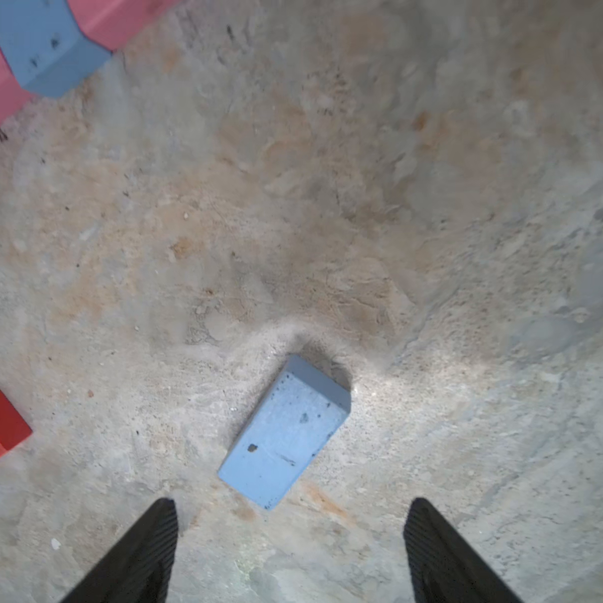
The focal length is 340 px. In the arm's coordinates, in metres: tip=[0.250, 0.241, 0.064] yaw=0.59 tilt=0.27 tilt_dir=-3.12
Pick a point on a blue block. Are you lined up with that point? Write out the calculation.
Blue block: at (301, 413)
Where the gripper would land: (313, 427)
Gap right in the image ≈ -0.005 m
Gap up in the image ≈ 0.005 m
Image right, in the arm's axes = (cos(yaw), sin(yaw)) = (cos(0.59), sin(0.59)) = (0.831, 0.556)
Image up, in the arm's axes = (-sin(yaw), cos(yaw)) = (-0.556, 0.831)
Move = gap right × image right + gap up × image up = -0.005 × (0.831, 0.556) + 0.005 × (-0.556, 0.831) = (-0.007, 0.001) m
Goal = tip + move = (0.250, 0.241) + (-0.007, 0.001) = (0.243, 0.242) m
Distance to move = √((-0.007)² + 0.001²) = 0.007 m
Lined up (within 0.02 m)? 0.007 < 0.02, so yes
